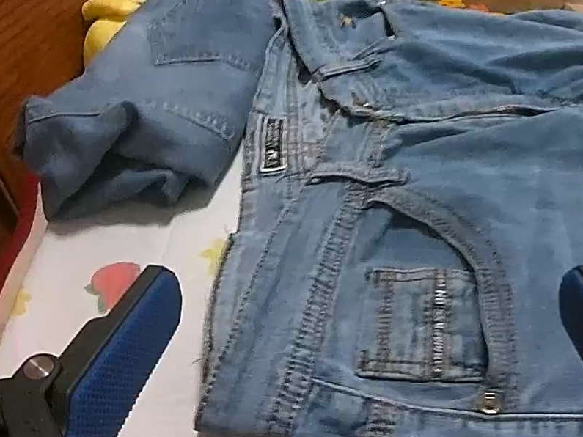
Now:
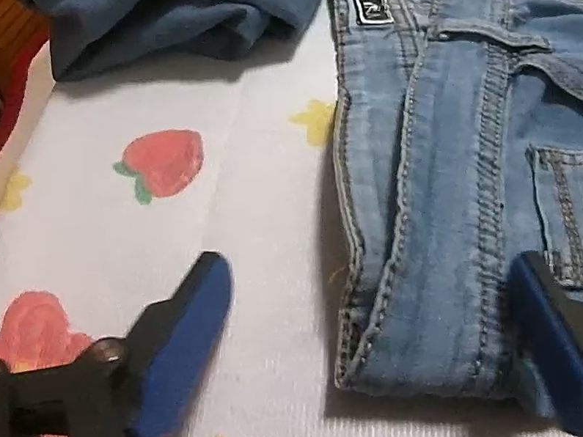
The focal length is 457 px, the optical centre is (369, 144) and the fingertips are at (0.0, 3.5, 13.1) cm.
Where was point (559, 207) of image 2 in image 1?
[377, 317]
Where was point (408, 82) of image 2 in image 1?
[275, 224]
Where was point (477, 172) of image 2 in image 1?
[310, 292]
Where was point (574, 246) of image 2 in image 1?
[381, 346]
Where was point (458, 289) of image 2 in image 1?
[269, 372]
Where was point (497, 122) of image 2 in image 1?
[339, 251]
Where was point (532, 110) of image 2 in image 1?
[377, 237]
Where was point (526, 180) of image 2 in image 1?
[360, 295]
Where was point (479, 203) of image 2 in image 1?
[304, 313]
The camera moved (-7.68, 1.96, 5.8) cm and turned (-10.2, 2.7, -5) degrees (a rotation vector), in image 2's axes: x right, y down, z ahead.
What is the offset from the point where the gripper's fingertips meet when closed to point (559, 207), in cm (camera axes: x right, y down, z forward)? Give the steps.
In image 1: (377, 317)
Lens distortion: significant, but it mostly cancels in the depth
With the camera's turn undone = (377, 317) rotated by (10.2, -2.7, 5) degrees = (345, 228)
Shift in x = 345 - 559 = -214 px
Pixels from centre = 345 - 369 = -24 px
Depth = (focal length × move right - pixels from centre × move ahead) / shift = (457 × (-7.68) - (-24) × 5.8) / (-214) = (-3509.76 - (-139.2)) / (-214) = -3370.56 / (-214) = 15.8 cm
Right of the camera ≈ 7.0 cm
Down from the camera ≈ 2.3 cm
Offset = (right, down, depth) - fingertips = (7.0, 2.3, 15.8) - (0.0, 3.5, 13.1) = (7.0, -1.2, 2.7) cm
Between the fingers? no
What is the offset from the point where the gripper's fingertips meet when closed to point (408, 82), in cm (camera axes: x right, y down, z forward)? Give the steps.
In image 1: (275, 224)
Lens distortion: small
With the camera's turn undone = (275, 224) rotated by (10.2, -2.7, 5) degrees = (251, 133)
Shift in x = 251 - 408 = -157 px
Pixels from centre = 251 - 369 = -118 px
Depth = (focal length × move right - pixels from centre × move ahead) / shift = (457 × (-7.68) - (-118) × 5.8) / (-157) = (-3509.76 - (-684.4)) / (-157) = -2825.36 / (-157) = 18.0 cm
Right of the camera = (x - centre x) × depth / focal length = (408 - 369) × 18.0 / 457 = 1.5 cm
Down from the camera = (y - centre y) × depth / focal length = (82 - 144) × 18.0 / 457 = -2.4 cm
Offset = (right, down, depth) - fingertips = (1.5, -2.4, 18.0) - (0.0, 3.5, 13.1) = (1.5, -5.9, 4.9) cm
Between the fingers? no
